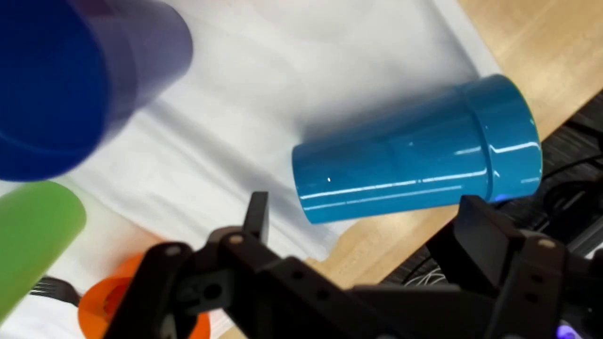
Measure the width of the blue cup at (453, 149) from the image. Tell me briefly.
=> About 71 mm.
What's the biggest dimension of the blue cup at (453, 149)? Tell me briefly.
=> 152 mm or so.
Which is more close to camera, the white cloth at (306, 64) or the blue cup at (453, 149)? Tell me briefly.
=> I'd say the blue cup.
